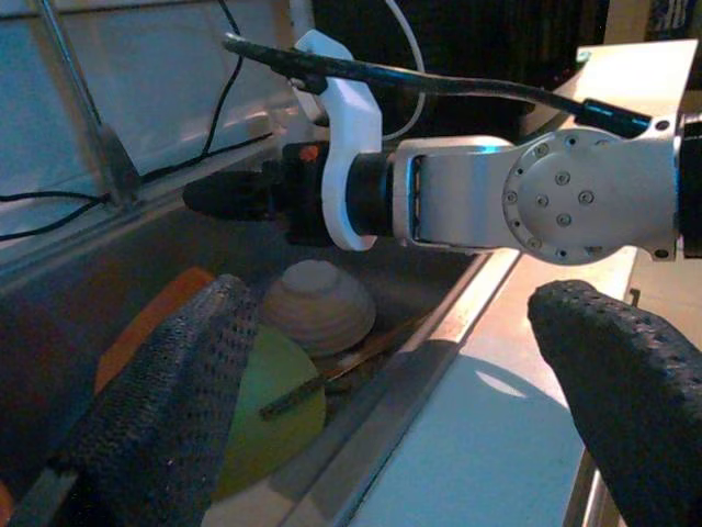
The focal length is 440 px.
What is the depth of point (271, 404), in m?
0.426
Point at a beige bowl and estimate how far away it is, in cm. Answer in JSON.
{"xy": [318, 307], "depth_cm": 53.3}
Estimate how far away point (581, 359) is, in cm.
8.5
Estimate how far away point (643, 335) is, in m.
0.072
